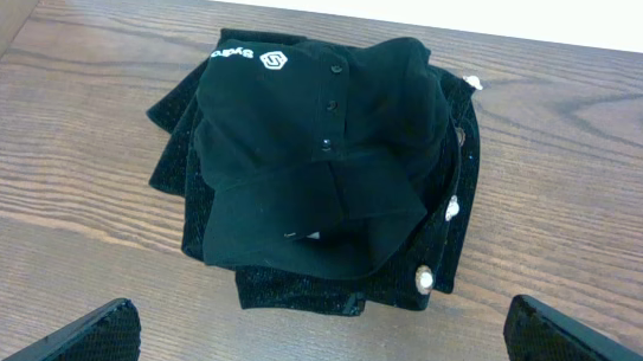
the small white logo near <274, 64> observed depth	0.35 m.
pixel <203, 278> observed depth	0.38 m.
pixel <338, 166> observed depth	0.33 m.
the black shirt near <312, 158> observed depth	0.34 m.
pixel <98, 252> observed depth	0.40 m.
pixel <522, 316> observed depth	0.09 m.
